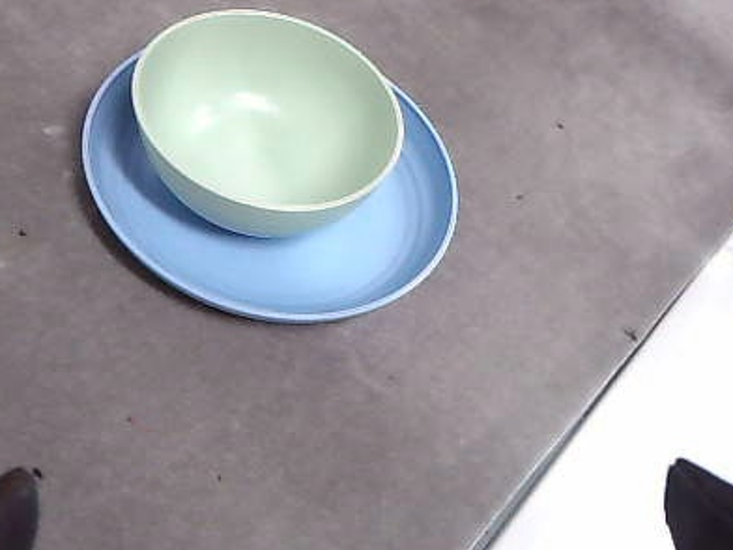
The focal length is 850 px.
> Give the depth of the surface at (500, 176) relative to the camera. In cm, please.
53.3 centimetres
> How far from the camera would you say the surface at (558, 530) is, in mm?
405 millimetres
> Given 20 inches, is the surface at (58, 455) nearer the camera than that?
yep
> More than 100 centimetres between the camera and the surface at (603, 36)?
nope
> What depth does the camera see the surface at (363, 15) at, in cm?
58.4 centimetres
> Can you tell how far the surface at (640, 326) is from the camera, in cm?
49.3 centimetres
